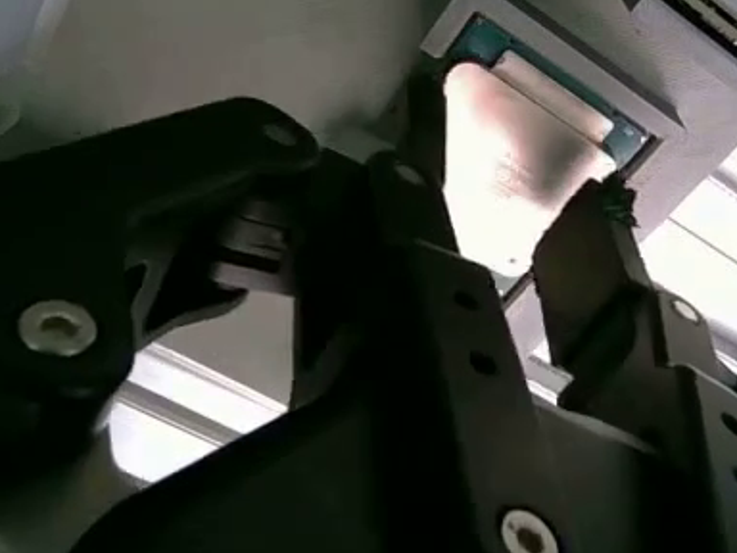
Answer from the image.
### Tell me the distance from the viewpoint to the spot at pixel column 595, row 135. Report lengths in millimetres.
156 mm

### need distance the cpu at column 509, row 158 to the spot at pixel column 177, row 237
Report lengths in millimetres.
83 mm

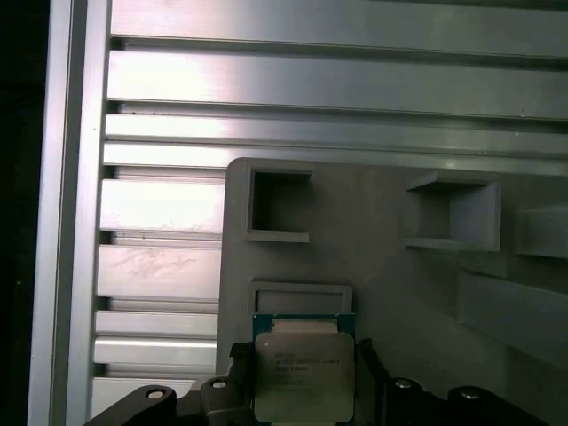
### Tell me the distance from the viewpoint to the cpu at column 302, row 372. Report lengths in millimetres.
148 mm

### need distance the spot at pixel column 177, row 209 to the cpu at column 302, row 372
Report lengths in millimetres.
120 mm

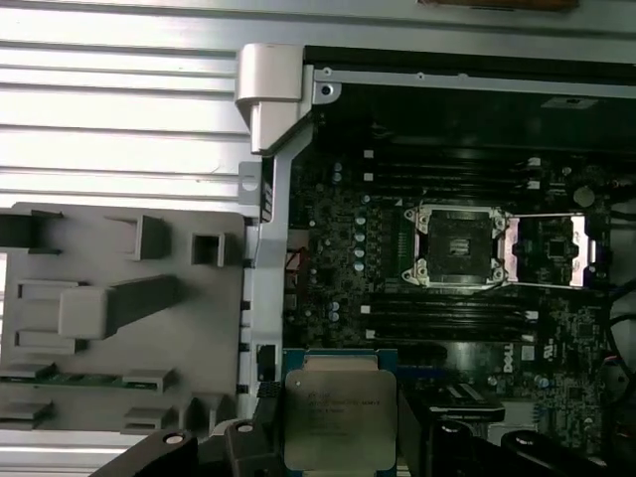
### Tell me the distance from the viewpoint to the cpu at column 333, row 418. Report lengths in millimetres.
149 mm

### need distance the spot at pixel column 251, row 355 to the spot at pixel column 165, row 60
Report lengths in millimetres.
311 mm

